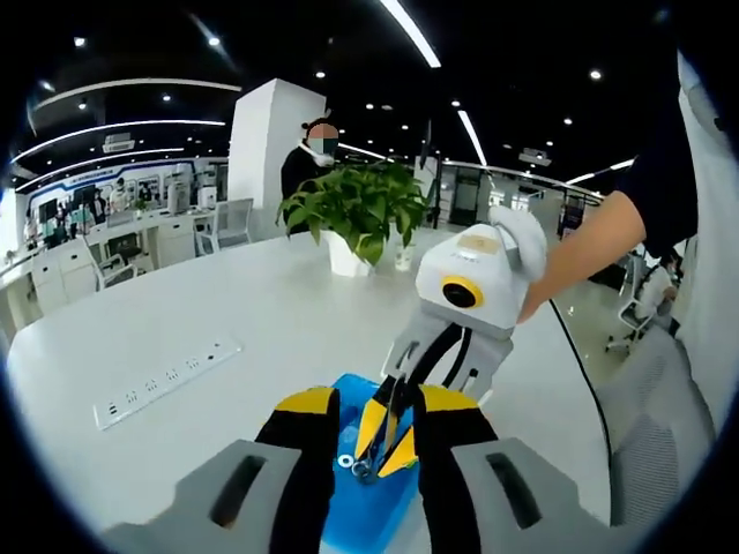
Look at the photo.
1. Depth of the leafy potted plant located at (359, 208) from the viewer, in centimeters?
55.1
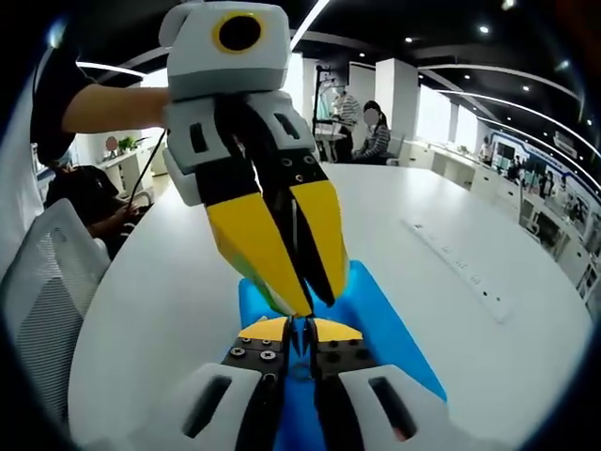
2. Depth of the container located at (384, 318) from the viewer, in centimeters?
14.8
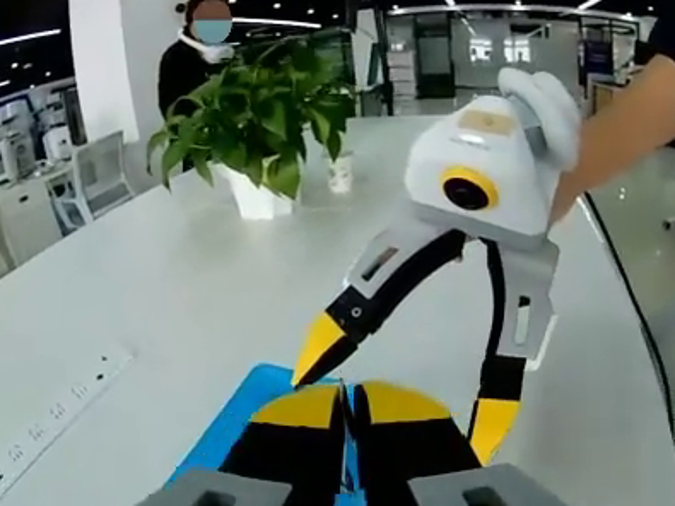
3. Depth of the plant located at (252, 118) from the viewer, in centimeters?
53.2
